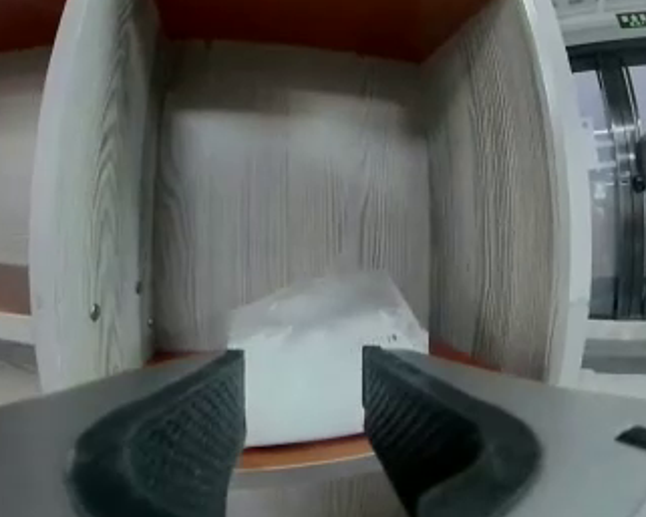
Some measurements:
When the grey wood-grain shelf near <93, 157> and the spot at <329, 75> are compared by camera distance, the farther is the spot at <329, 75>.
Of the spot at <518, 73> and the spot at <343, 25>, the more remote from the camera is the spot at <343, 25>.
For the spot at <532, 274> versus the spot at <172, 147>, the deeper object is the spot at <172, 147>.
